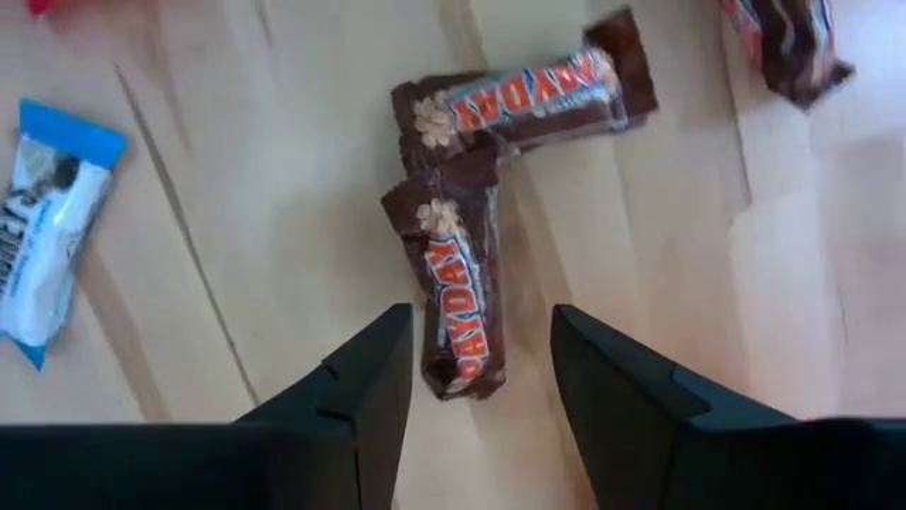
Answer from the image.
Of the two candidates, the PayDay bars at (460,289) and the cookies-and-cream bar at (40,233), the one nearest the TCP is the PayDay bars.
